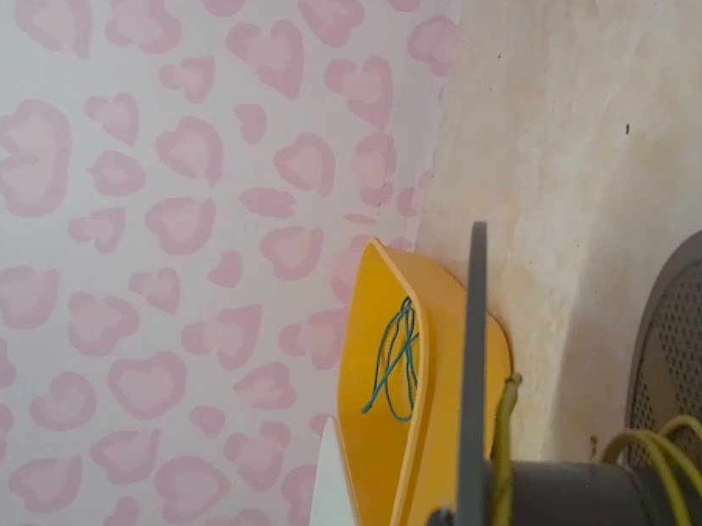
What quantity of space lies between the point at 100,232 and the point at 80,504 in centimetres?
26.8

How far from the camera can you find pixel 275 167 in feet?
2.03

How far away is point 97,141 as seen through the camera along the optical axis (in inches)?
23.64

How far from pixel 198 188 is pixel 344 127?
0.16 metres

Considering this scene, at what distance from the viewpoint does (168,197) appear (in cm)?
61.8

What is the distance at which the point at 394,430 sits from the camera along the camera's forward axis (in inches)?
20.63

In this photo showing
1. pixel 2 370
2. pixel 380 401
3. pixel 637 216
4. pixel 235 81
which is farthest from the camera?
pixel 2 370

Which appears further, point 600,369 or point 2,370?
point 2,370

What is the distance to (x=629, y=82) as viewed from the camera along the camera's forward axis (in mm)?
262

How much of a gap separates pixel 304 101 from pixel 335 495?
373 millimetres

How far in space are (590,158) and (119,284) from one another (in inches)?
19.47

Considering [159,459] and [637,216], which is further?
[159,459]

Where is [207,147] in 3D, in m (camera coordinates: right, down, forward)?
(-0.136, -0.110, 0.609)

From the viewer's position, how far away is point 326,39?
592 mm

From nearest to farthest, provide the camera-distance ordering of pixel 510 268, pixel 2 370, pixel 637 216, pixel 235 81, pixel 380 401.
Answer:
pixel 637 216
pixel 510 268
pixel 380 401
pixel 235 81
pixel 2 370

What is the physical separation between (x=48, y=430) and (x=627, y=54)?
2.085 feet

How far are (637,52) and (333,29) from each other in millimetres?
391

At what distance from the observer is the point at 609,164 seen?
10.71 inches

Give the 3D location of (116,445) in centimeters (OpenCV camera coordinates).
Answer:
(-23.0, 17.2, 67.1)

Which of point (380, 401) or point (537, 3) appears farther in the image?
point (380, 401)

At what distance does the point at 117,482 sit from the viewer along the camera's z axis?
2.230ft

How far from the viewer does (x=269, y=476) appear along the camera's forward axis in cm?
69.6

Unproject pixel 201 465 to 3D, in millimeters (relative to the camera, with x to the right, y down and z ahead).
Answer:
(-151, 201, 686)
